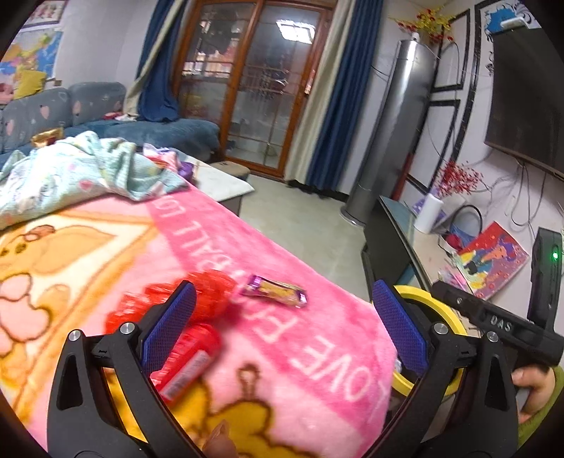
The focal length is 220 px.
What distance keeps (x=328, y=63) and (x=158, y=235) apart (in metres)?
2.04

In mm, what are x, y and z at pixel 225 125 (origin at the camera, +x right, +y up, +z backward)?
(-645, 1132, -2258)

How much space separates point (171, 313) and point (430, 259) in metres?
0.93

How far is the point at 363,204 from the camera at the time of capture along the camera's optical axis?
5.959ft

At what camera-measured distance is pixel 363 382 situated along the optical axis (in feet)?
0.58

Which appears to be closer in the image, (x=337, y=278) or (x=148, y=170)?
(x=148, y=170)

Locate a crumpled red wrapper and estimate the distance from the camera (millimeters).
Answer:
(208, 292), 182 millimeters

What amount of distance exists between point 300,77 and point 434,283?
2.43 m

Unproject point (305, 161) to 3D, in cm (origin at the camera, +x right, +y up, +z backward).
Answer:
(23.4, 60.6, -203.7)

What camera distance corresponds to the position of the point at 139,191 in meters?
0.37

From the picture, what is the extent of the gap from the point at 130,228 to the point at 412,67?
2.06 metres

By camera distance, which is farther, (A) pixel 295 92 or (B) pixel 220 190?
(A) pixel 295 92

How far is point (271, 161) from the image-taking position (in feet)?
8.01

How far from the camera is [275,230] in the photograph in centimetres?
148.4

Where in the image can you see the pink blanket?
(267, 356)

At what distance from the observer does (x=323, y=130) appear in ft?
6.04

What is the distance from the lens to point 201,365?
0.15m

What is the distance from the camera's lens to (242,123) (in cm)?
230.7

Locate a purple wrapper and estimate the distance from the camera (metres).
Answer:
(276, 291), 0.249 metres

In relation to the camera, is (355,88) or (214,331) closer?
(214,331)

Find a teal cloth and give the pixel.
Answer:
(81,165)

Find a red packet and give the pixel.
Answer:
[188, 359]
